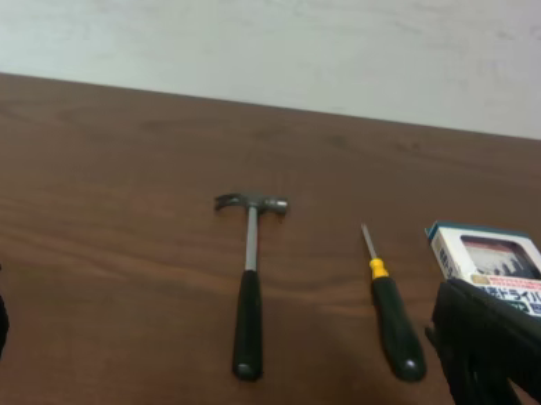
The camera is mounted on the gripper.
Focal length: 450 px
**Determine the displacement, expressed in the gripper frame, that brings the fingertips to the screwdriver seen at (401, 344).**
0.117 m right / 0.155 m down / 0.135 m forward

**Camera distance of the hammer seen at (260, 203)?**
Approximately 0.410 m

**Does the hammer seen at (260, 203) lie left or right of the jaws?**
Right

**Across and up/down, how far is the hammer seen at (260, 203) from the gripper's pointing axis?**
0.040 m right / 0.140 m down

